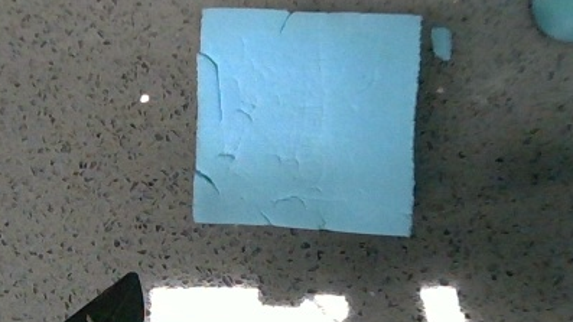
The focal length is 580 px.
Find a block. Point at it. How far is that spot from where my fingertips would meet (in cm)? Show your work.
Where the fingertips would meet: at (367, 289), depth ≈ 10.0 cm
Block: at (308, 96), depth ≈ 15.2 cm
Ahead = object depth − fingertip depth = 15.2 − 10.0 = 5.2 cm
Right of the fingertips ≈ -1.2 cm
Down from the fingertips ≈ -3.9 cm
Total distance = √(ahead² + right² + down²) = √(5.2² + (-1.2)² + (-3.9)²) = 6.6 cm
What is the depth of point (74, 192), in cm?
21.4
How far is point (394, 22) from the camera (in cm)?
15.0
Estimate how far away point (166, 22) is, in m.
0.213
